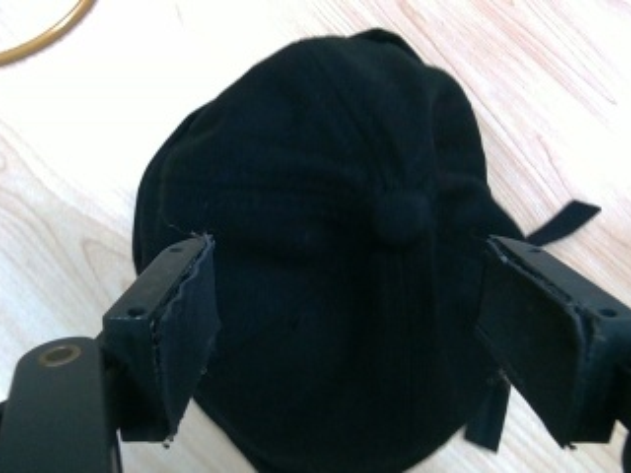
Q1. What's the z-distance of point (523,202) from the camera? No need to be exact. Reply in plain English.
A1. The camera is separated from point (523,202) by 10 in.

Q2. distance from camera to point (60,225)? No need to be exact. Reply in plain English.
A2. Along the camera's viewing axis, point (60,225) is 8 in out.

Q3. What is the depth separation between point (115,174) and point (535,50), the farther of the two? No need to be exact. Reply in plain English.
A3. Subtracting the depth of point (115,174) from that of point (535,50) gives 2 in.

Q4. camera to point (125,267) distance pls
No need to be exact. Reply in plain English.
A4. The image puts point (125,267) at a depth of 8 in.

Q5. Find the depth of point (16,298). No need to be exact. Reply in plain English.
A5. The depth of point (16,298) is 8 in.

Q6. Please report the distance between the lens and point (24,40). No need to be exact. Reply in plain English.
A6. In this image, the depth of point (24,40) is roughly 9 in.

